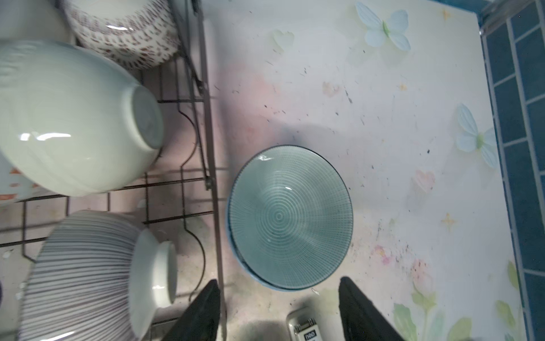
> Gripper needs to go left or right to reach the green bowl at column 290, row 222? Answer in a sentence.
To reach the green bowl at column 290, row 222, the hand has to go right.
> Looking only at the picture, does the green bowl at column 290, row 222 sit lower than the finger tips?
No.
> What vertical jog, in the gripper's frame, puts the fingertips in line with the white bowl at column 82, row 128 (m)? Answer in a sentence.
For the arm to point straight at the white bowl at column 82, row 128, its up/down shift in the gripper's frame is 0.058 m up.
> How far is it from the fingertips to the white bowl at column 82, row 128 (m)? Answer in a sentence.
The gap between the jaw tips and the white bowl at column 82, row 128 is about 0.154 m.
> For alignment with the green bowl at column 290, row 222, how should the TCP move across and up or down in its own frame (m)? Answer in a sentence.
Aligning the claw with the green bowl at column 290, row 222 in the gripper's own frame takes 0.016 m right and 0.041 m down.
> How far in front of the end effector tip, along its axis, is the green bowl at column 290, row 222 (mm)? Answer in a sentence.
Counting only the direction the gripper points, the green bowl at column 290, row 222 is ahead of the jaw tips by 99 mm.
